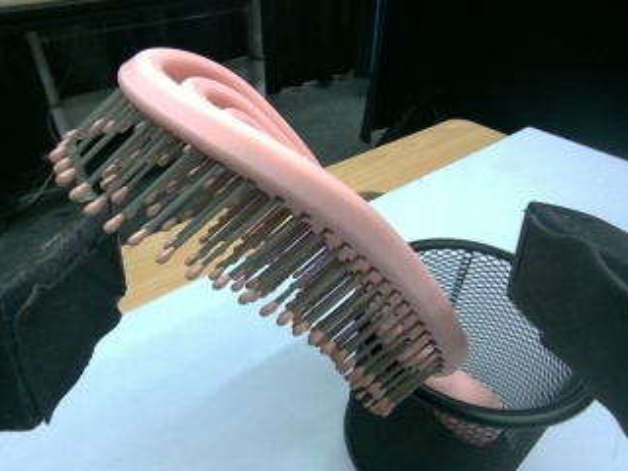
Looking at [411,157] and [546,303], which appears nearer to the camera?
[546,303]

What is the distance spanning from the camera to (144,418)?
0.230 m

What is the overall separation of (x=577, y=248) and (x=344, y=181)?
15.48 inches

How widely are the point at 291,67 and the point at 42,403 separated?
2306 millimetres

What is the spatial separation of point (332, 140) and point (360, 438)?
5.583 feet

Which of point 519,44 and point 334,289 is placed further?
point 519,44

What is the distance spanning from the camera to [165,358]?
0.261 meters

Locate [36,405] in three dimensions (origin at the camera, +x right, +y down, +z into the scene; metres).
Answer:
(-0.044, 0.027, 0.064)

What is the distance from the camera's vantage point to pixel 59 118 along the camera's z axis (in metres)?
1.308

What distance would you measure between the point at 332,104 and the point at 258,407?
80.67 inches

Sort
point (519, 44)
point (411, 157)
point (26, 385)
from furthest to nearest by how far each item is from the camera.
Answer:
1. point (519, 44)
2. point (411, 157)
3. point (26, 385)

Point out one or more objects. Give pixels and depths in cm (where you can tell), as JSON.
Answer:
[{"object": "pink hairbrush", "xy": [293, 185], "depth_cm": 6.6}, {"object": "black mesh cup", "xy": [507, 324]}]

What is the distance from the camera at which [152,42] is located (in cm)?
145.3

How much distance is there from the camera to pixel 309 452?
220mm

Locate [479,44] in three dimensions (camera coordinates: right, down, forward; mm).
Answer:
(447, -519, 1180)

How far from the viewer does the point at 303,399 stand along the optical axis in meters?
0.244

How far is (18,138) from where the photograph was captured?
131.1cm

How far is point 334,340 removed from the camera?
9.2 centimetres
